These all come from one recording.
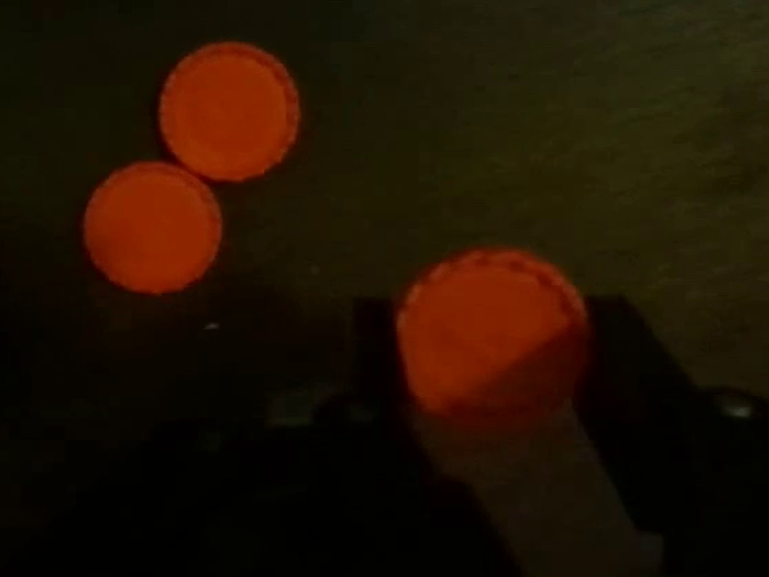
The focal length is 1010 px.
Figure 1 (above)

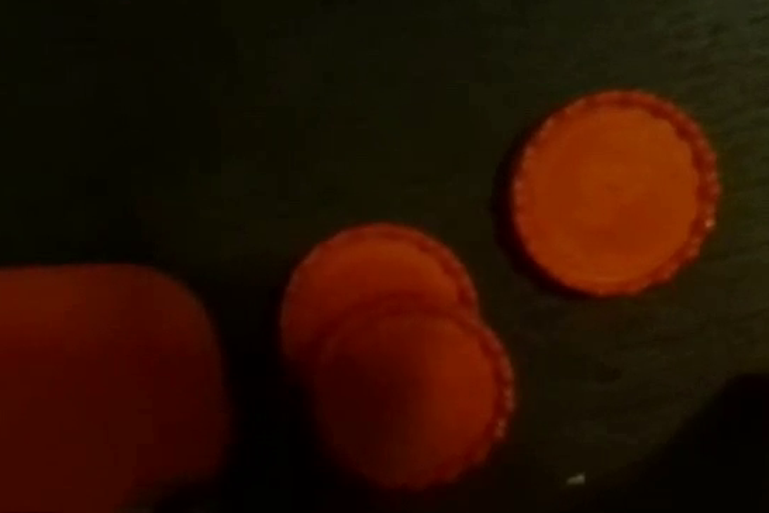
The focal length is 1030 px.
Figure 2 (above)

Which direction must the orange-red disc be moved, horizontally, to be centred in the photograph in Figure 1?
right
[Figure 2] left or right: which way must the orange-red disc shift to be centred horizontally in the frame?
left
